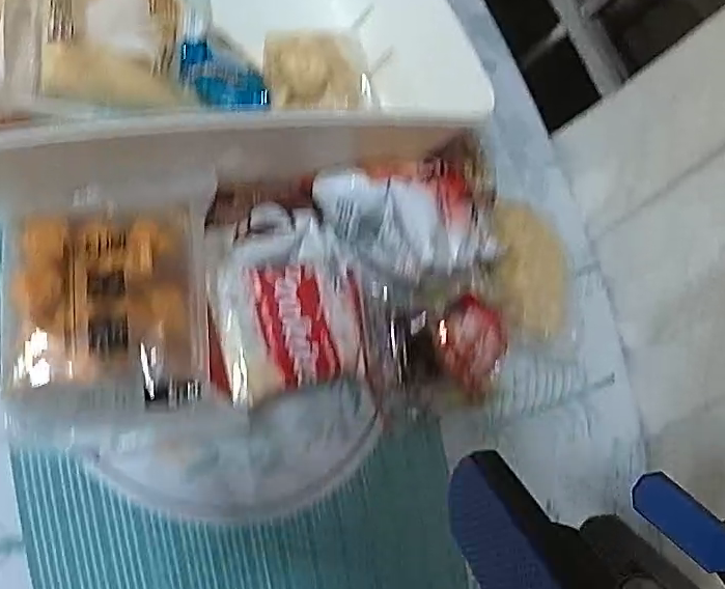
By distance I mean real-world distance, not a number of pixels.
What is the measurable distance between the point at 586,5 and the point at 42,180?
0.493 metres

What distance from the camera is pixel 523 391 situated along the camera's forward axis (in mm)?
416

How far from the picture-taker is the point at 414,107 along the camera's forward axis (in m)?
0.400

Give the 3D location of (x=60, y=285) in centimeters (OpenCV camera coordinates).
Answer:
(-12.3, -0.3, 24.3)

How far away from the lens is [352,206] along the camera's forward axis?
0.353 m

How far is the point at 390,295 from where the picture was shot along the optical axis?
0.340m

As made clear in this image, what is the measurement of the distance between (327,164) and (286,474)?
0.163m

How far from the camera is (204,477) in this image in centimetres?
29.0

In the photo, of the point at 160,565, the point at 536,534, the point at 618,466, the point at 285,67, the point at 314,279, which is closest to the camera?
the point at 536,534

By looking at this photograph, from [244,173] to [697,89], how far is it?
1.028 ft

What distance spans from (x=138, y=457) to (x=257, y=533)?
0.070 m

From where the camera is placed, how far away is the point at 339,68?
1.201ft

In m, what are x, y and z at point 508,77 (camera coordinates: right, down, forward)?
(0.135, -0.184, 0.529)

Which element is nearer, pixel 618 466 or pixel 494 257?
pixel 494 257

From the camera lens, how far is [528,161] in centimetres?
49.9

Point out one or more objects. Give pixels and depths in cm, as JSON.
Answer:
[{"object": "white plastic bin", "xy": [156, 165], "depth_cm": 27.5}]

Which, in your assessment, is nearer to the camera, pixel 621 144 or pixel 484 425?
pixel 484 425

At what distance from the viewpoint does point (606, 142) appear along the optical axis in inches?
18.76
